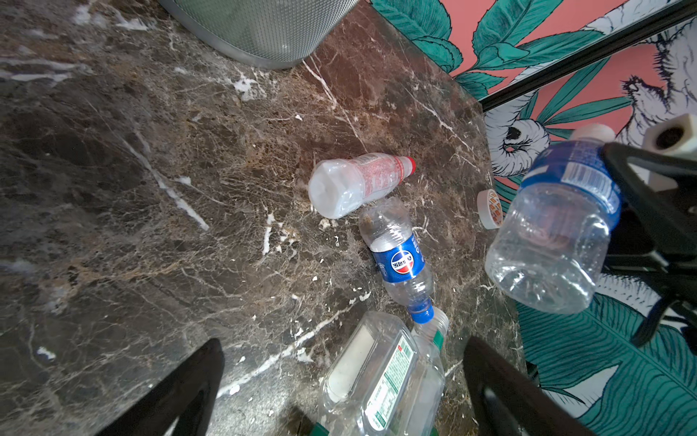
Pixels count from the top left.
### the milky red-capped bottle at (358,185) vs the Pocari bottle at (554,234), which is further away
the milky red-capped bottle

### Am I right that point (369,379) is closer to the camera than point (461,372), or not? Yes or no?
yes

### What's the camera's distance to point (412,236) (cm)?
roughly 29.4 cm

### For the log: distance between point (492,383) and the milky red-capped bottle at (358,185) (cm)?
roughly 18.6 cm

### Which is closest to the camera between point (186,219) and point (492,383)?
point (492,383)

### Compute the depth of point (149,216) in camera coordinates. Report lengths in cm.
roughly 18.5 cm

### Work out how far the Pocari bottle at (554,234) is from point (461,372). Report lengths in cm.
roughly 35.9 cm

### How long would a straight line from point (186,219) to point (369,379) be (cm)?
roughly 20.8 cm

